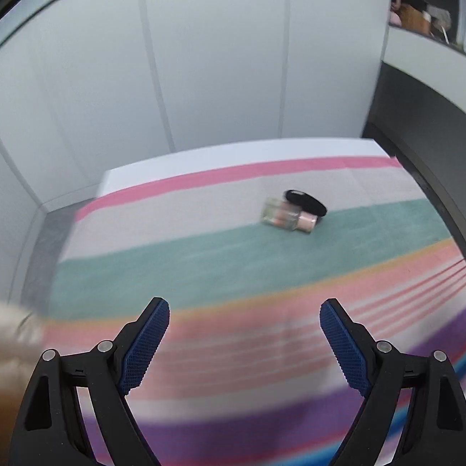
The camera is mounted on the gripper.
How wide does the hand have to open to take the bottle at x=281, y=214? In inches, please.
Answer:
Approx. 1.2 in
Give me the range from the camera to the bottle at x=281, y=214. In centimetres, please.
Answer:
Approx. 25.0 cm
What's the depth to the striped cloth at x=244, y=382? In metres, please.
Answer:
Approx. 0.169 m
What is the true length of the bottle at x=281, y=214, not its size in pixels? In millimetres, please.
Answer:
Approx. 64 mm
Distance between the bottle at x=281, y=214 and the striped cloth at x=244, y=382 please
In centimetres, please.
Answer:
Approx. 18.3 cm
